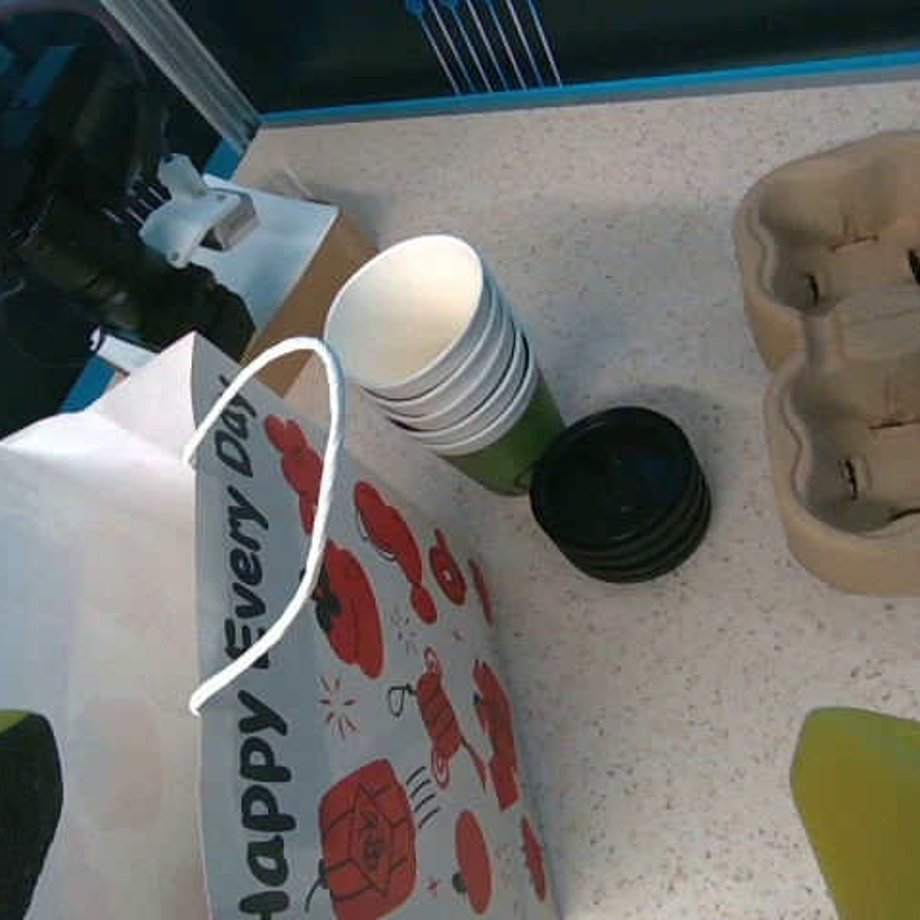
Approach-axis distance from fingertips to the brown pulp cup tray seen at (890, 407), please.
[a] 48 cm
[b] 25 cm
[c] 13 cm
b
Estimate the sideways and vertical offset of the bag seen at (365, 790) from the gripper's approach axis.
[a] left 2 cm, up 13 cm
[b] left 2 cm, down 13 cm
b
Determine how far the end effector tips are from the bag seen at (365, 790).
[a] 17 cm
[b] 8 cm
a
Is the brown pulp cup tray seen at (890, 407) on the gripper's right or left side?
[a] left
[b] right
b
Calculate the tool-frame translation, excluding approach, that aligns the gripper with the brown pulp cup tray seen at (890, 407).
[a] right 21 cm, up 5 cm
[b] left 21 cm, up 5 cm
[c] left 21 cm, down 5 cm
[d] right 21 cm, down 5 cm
d
